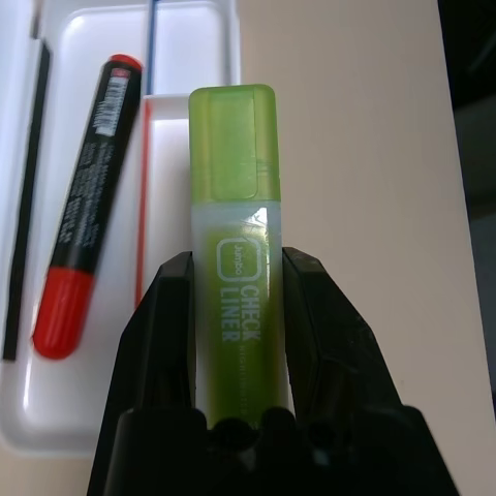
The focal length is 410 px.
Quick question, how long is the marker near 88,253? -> Estimated 12 cm.
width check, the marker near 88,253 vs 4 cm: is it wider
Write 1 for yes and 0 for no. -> 0
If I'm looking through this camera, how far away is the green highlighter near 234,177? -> Close to 11 cm.
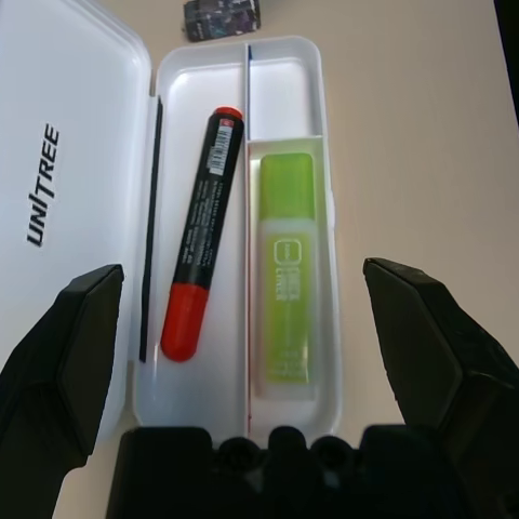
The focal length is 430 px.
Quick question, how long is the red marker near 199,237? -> Estimated 12 cm.
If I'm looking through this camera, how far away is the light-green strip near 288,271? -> Close to 19 cm.
